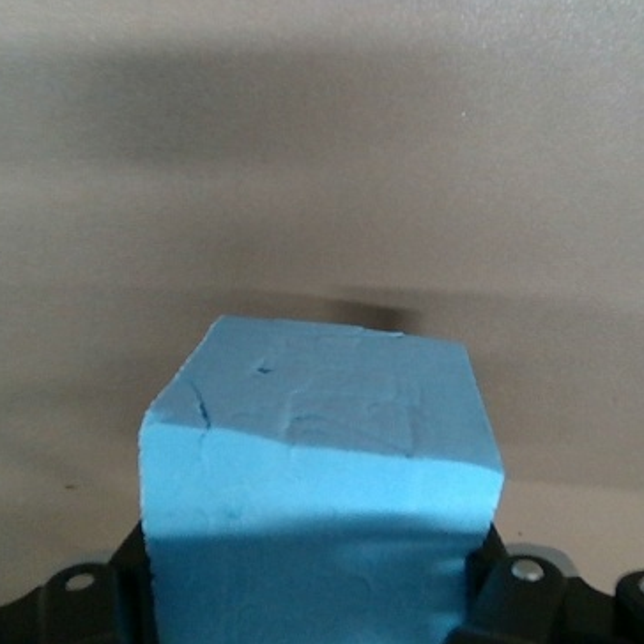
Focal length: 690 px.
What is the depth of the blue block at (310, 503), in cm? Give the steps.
True span ≈ 6.0 cm
Endpoints: (142, 503), (496, 503)
Span in pixels = 496 - 142 = 354 px
Depth = focal length × true span / span in pixels = 690 × 6.0 / 354 = 11.7 cm
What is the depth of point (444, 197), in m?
0.189
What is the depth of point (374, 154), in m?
0.186
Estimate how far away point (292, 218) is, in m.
0.194
